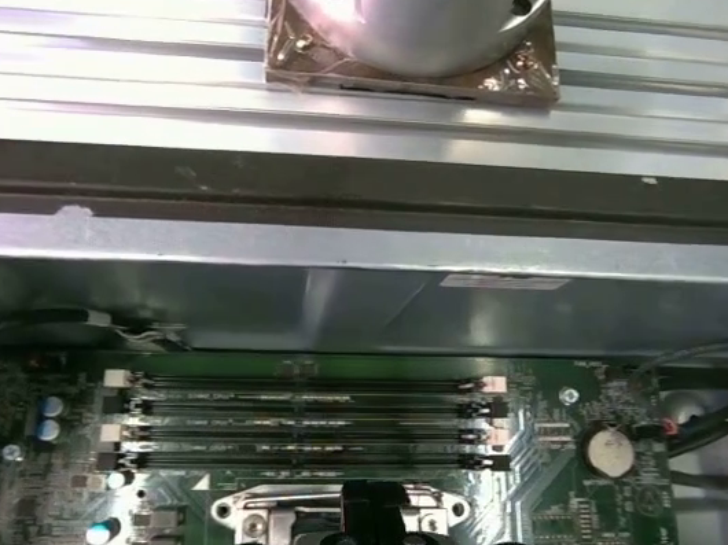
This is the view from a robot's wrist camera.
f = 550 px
Looking at this photo, what's the depth of the surface at x=646, y=155?
Options: 0.492 m | 0.308 m
0.308 m

What's the distance to the coin battery at x=607, y=446 from the camera position?
Options: 0.467 m | 0.230 m
0.230 m

What's the depth to the surface at x=407, y=361?
Options: 0.230 m | 0.366 m
0.230 m

